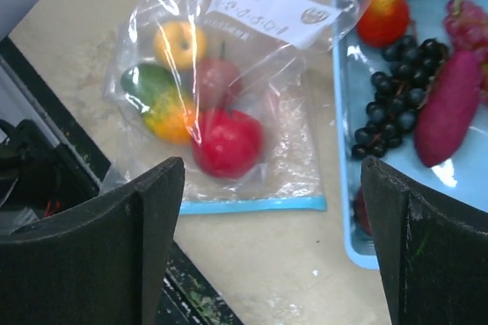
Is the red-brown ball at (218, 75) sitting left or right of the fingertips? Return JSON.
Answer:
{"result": "left"}
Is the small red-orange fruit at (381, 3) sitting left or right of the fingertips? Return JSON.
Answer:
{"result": "right"}
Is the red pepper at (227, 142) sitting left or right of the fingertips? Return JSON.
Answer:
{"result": "left"}
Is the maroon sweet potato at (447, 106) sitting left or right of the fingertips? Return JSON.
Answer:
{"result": "right"}
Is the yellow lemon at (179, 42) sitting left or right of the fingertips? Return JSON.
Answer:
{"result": "left"}
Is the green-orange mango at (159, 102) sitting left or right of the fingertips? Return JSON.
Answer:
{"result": "left"}
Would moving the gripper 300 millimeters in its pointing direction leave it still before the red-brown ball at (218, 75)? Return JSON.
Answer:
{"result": false}
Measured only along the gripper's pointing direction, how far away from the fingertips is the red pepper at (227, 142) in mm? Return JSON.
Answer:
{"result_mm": 121}
